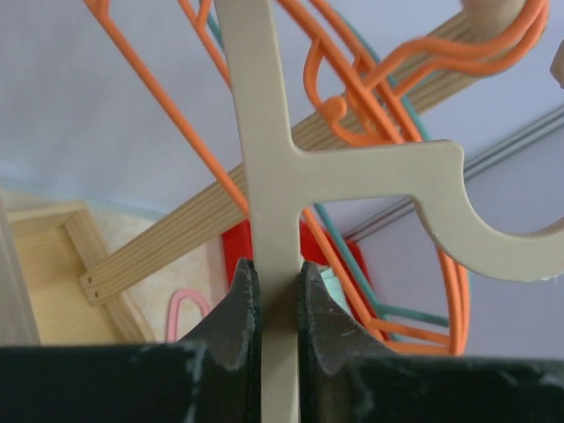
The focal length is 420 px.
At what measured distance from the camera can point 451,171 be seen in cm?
12.4

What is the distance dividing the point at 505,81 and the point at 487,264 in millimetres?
724

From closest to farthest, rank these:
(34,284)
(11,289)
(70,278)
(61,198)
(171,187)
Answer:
(11,289), (34,284), (70,278), (61,198), (171,187)

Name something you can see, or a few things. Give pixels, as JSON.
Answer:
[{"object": "beige hanger", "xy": [349, 169]}]

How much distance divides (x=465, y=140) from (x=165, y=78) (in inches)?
24.69

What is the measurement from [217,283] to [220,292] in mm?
17

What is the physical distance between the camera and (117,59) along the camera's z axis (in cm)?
49.3

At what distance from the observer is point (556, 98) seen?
82.0 centimetres

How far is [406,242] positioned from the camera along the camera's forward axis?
3.341 ft

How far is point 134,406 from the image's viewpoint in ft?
0.123

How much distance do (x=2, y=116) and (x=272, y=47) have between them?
0.520 meters

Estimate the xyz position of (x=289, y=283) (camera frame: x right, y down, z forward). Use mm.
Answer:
(2, 22, 128)

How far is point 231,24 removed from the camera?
4.45 inches

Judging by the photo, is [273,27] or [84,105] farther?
[84,105]

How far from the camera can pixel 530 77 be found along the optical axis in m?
0.737

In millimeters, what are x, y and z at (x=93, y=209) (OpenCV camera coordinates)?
(-296, -3, 648)

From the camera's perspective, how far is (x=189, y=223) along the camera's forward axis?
1.442 ft

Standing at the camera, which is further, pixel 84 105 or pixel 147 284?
pixel 147 284
